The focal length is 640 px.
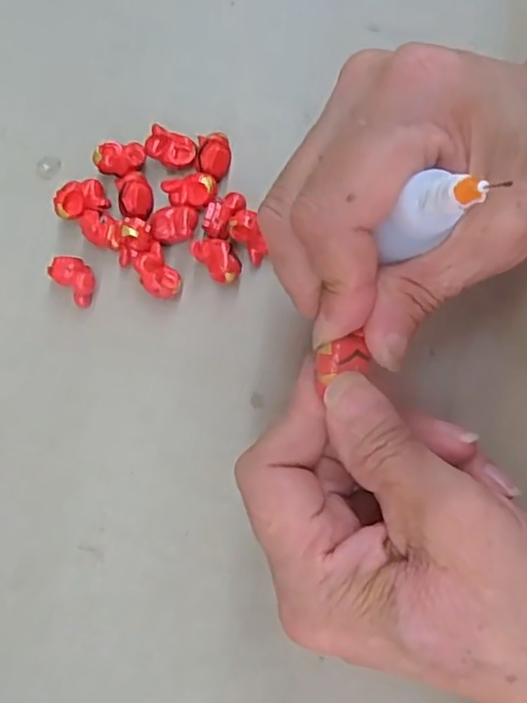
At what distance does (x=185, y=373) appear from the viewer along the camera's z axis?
0.831 feet

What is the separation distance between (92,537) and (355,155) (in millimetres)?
165

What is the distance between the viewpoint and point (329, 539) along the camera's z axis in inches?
6.75

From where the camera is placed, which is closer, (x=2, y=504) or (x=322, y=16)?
(x=2, y=504)

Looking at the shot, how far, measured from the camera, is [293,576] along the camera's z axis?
17.1 cm

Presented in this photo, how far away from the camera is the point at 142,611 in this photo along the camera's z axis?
0.231m

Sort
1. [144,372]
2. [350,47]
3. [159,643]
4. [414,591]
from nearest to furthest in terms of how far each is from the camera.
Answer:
[414,591], [159,643], [144,372], [350,47]

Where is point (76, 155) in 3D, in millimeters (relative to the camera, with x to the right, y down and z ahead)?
(-80, -84, 276)

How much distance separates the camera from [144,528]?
0.237m

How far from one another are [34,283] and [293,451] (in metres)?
0.140

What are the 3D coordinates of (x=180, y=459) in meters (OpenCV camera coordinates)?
(-0.032, 0.041, 0.244)

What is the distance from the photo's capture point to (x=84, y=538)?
0.778 ft

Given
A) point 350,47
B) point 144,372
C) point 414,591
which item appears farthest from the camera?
point 350,47

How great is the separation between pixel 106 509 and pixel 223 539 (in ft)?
0.148

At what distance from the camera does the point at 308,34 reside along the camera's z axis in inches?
11.29

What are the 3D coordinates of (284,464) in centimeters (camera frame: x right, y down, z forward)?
(0.6, 3.2, 18.3)

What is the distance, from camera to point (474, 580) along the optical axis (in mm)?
154

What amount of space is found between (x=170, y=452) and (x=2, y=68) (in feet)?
0.626

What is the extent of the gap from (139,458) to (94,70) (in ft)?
0.565

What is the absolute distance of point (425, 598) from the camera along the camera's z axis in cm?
15.7

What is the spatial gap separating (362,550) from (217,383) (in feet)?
0.333

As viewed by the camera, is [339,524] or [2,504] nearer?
[339,524]

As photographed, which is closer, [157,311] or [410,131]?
[410,131]
